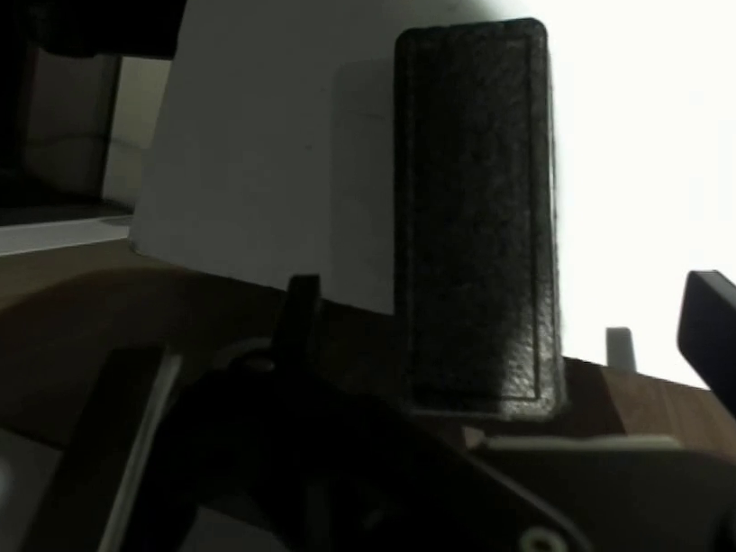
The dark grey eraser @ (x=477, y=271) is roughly 5.1 centimeters across.
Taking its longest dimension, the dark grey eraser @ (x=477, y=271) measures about 12.6 centimeters.
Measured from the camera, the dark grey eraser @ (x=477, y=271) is 21.0 centimeters away.
